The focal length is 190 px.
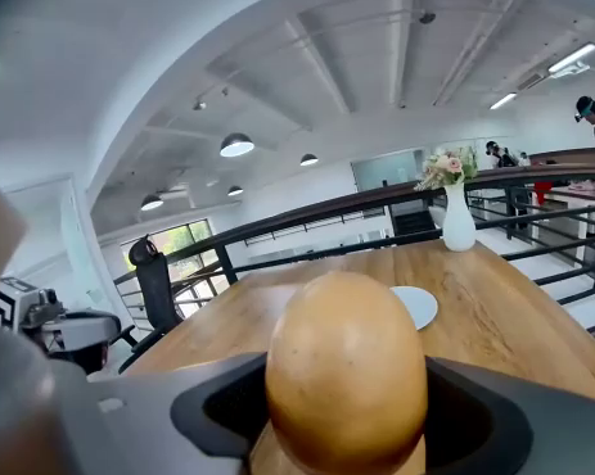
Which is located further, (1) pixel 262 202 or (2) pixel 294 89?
(1) pixel 262 202

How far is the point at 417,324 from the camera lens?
0.856 feet

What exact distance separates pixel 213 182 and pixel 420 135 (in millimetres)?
6741

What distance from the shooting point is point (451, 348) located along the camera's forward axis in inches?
7.47

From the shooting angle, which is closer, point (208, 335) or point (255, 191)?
point (208, 335)

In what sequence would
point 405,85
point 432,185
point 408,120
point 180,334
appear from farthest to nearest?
point 408,120
point 405,85
point 180,334
point 432,185

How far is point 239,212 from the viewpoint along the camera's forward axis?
7.823m

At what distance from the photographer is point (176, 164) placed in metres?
5.605

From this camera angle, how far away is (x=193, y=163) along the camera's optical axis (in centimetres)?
598.3

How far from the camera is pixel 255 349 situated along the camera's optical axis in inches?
14.26

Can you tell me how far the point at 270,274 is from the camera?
2.771 ft

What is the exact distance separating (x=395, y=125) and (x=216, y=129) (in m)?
5.100

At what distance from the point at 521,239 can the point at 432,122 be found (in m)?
4.966

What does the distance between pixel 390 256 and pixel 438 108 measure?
22.486 ft

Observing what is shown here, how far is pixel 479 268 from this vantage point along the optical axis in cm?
32.8

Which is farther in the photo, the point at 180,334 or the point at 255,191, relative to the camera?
the point at 255,191

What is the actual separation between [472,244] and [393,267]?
26.2 centimetres

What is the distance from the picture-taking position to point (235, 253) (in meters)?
7.614

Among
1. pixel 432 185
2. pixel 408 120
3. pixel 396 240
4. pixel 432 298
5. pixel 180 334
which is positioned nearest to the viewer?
pixel 432 298

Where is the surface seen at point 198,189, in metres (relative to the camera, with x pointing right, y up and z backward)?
(-2.968, 1.446, -5.724)

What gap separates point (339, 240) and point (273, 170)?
135.04 inches

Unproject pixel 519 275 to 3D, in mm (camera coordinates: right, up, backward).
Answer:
(468, -69, -239)

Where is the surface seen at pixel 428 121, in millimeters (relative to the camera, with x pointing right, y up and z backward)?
(3820, 3787, -4722)
